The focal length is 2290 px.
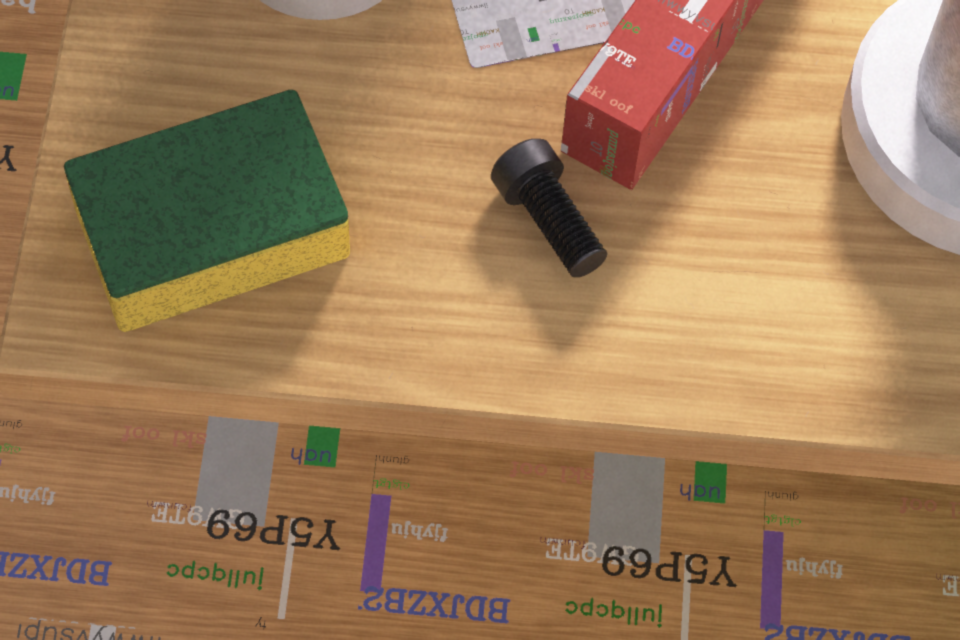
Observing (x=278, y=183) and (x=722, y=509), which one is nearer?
(x=278, y=183)

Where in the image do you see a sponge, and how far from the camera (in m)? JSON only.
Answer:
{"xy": [208, 209], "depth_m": 0.995}

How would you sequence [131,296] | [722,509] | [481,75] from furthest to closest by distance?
[722,509] > [481,75] > [131,296]

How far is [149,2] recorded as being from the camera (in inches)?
42.87

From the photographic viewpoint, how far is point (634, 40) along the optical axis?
1026mm

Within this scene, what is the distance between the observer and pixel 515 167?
3.348 ft

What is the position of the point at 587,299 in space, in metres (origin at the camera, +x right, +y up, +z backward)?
(0.048, 0.009, -1.025)

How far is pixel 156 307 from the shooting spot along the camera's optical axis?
1000 mm

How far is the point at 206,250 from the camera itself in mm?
986

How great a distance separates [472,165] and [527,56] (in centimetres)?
6.5

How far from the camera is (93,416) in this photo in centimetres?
176.3

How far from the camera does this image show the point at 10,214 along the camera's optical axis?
1840mm

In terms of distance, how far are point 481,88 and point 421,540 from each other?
709 millimetres

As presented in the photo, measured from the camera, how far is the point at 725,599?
1711 millimetres

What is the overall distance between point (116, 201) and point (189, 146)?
41 millimetres

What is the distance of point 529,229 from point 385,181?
7.0 cm

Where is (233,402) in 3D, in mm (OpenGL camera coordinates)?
(-108, -36, -1009)

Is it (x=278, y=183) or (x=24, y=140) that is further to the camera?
(x=24, y=140)
